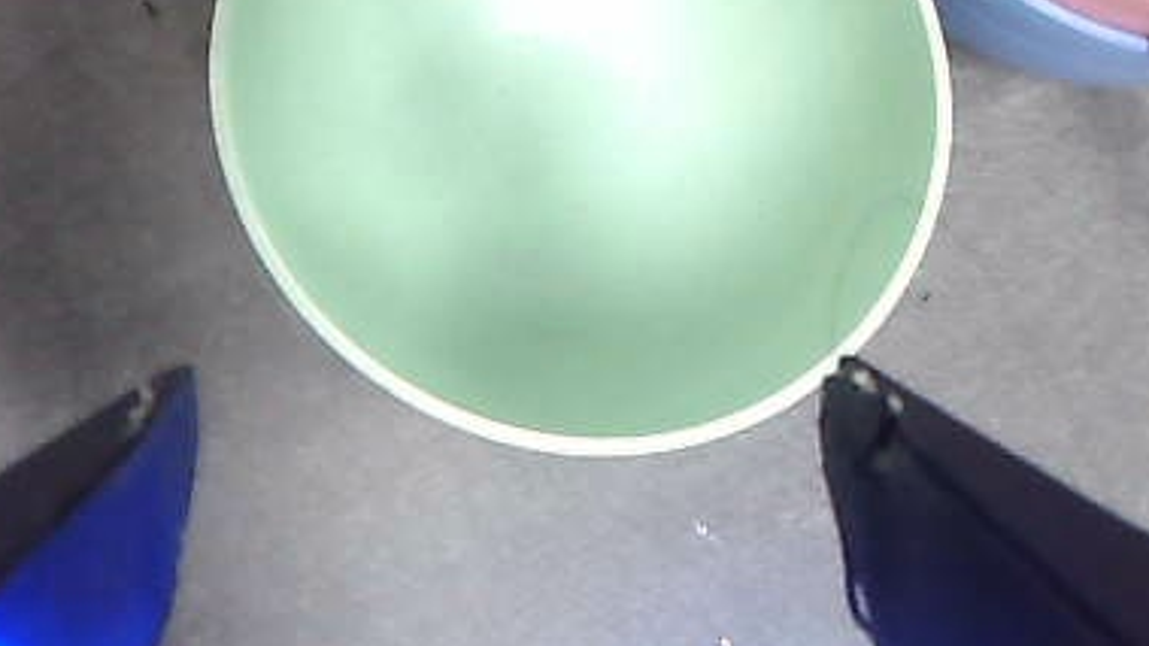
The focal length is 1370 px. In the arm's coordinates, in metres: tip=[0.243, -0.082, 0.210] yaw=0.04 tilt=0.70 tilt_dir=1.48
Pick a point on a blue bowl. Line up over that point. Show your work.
Blue bowl: pixel (980, 7)
Where the gripper would land: (428, 549)
Offset right in the picture ≈ 0.117 m
Offset up in the picture ≈ 0.110 m
Picture right, in the arm's axes = (cos(yaw), sin(yaw)) = (cos(0.04), sin(0.04)) = (0.999, 0.040)
Picture up, in the arm's axes = (-sin(yaw), cos(yaw)) = (-0.040, 0.999)
Move = offset right × picture right + offset up × picture up = 0.117 × (0.999, 0.040) + 0.110 × (-0.040, 0.999) = (0.112, 0.115) m
Target = tip + move = (0.243, -0.082) + (0.112, 0.115) = (0.355, 0.033) m
Length of the move = √(0.112² + 0.115²) = 0.161 m
Lined up to begin with (within 0.02 m)? 0.161 ≥ 0.02, so no
